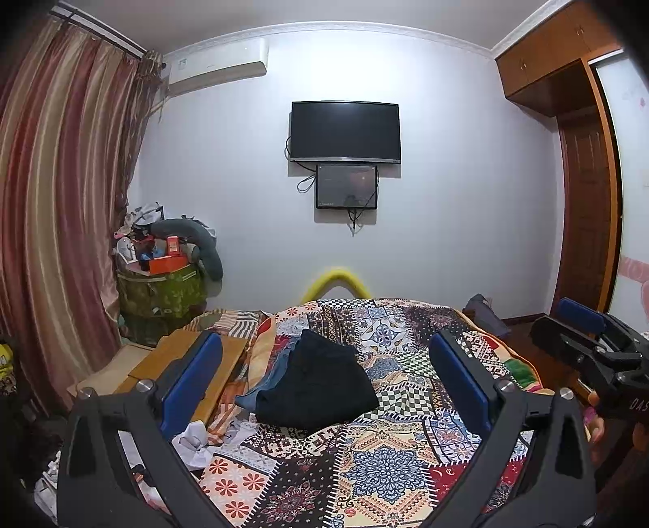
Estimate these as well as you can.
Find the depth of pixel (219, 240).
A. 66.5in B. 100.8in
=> A. 66.5in
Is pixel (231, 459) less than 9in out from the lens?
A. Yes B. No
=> B. No
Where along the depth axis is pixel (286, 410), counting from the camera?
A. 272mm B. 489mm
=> B. 489mm
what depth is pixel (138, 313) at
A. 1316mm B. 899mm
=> A. 1316mm
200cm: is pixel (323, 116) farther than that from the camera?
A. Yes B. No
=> B. No
